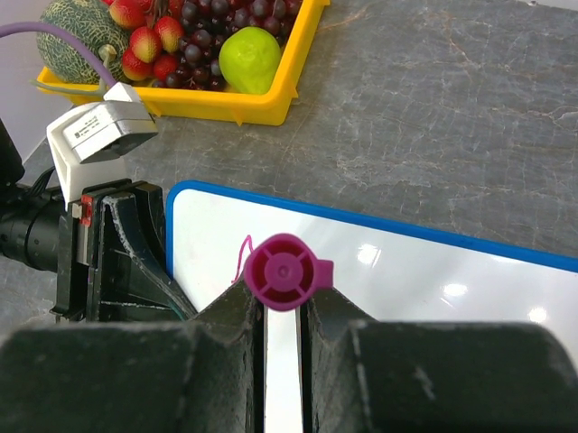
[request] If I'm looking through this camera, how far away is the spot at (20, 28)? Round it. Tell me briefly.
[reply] Roughly 0.28 m.
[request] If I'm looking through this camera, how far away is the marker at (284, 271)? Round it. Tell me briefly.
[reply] Roughly 0.08 m.
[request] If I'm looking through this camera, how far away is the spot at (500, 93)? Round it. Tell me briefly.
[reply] Roughly 0.36 m.
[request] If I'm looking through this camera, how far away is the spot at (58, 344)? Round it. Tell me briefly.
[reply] Roughly 0.03 m.
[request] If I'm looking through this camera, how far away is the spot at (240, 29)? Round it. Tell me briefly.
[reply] Roughly 0.43 m.
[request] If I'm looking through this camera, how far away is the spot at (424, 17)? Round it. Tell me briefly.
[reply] Roughly 0.42 m.
